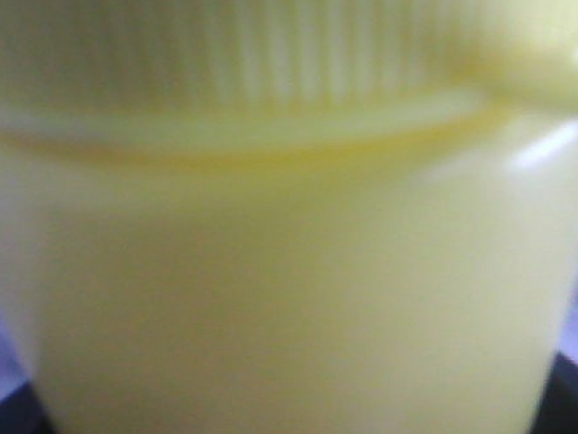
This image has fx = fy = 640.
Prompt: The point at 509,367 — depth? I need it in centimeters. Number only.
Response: 8.7

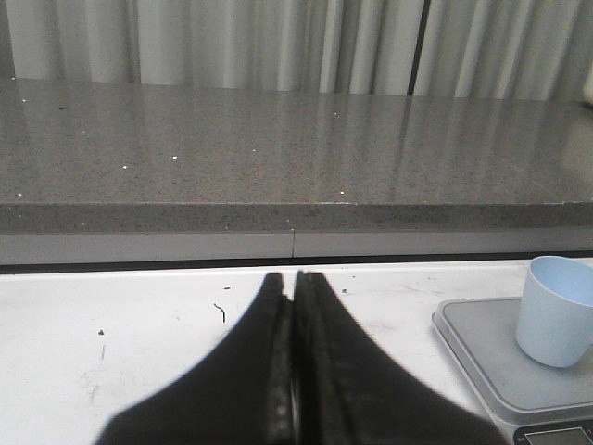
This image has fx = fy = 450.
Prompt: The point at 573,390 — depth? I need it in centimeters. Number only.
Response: 40.5

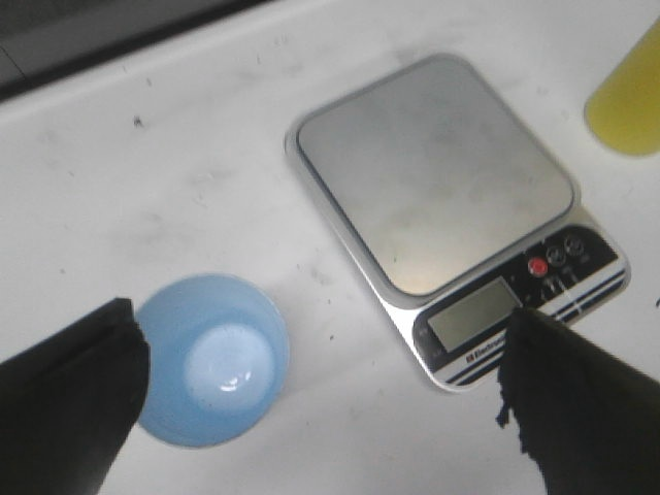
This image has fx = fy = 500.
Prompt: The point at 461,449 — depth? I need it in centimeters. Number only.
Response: 28.7

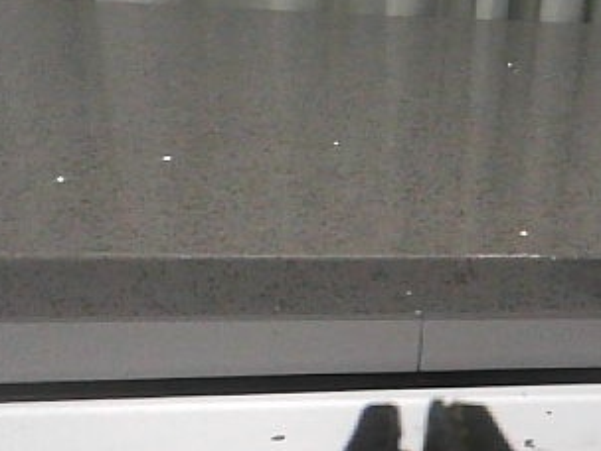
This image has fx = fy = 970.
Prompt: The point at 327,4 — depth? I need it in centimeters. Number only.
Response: 118.7

